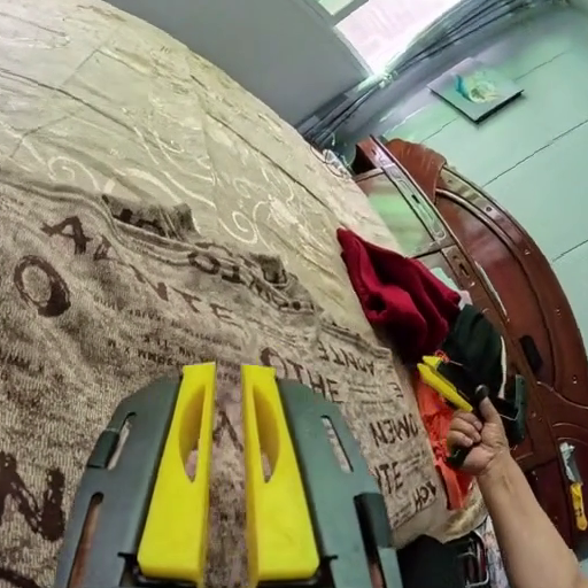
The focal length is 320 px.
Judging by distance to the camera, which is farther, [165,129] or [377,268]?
[377,268]

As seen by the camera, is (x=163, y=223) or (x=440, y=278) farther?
(x=440, y=278)

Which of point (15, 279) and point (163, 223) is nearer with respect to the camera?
point (15, 279)

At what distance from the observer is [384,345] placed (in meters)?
0.763

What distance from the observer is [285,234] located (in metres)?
0.650

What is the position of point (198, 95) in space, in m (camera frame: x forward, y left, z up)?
(0.787, 0.225, 0.546)

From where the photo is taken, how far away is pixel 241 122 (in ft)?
3.044

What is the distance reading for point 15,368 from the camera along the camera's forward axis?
11.7cm

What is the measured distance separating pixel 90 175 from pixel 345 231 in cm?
72.9

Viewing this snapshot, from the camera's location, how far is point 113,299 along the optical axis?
0.647 feet

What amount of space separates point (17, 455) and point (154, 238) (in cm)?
24.2

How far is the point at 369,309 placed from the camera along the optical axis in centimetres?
77.2

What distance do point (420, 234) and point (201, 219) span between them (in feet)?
4.905

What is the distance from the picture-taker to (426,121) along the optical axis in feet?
7.337

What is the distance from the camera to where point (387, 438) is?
411mm

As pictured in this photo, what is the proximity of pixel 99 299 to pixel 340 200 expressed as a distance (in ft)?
4.337

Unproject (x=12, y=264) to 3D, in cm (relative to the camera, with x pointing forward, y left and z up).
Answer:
(13.9, 15.4, 2.7)

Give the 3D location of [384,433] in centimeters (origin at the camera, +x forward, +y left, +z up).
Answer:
(41.0, -12.9, -18.1)

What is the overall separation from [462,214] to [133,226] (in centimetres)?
187.1

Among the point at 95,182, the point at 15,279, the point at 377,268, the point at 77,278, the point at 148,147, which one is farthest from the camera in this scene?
the point at 377,268

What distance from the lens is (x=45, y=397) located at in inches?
4.89

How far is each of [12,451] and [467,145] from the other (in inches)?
99.67

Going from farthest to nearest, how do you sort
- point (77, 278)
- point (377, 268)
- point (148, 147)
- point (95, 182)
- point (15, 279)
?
point (377, 268) → point (148, 147) → point (95, 182) → point (77, 278) → point (15, 279)
